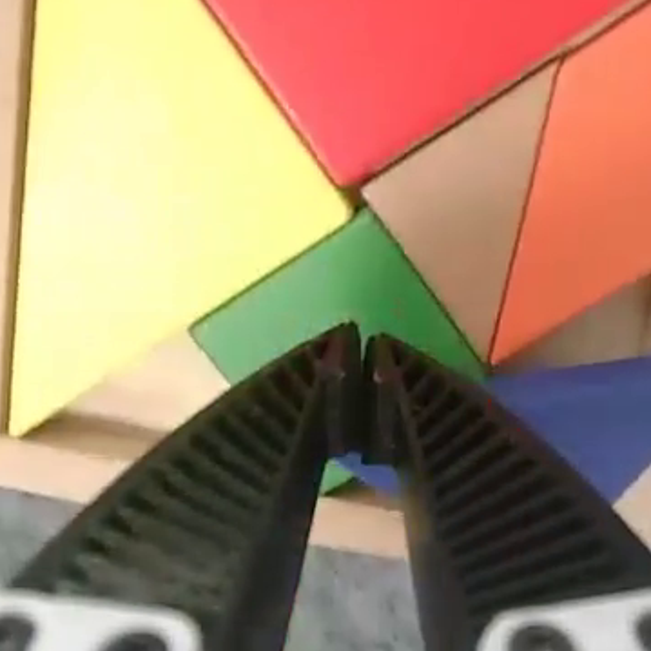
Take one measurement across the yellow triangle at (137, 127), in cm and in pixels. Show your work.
Physical size ≈ 4.1 cm
Edges: (28, 120), (299, 138)
Size in the image = √((299 - 28)² + (138 - 120)²) = 272 px
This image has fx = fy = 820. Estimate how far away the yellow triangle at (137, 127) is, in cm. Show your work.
Depth = focal length × physical size / size in the image = 820 × 4.1 / 272 = 12.4 cm
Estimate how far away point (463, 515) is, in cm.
9.0
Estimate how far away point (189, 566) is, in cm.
8.1
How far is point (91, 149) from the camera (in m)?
0.12
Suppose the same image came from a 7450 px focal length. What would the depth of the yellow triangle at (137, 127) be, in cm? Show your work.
Depth = focal length × physical size / size in the image = 7450 × 4.1 / 272 = 112.3 cm
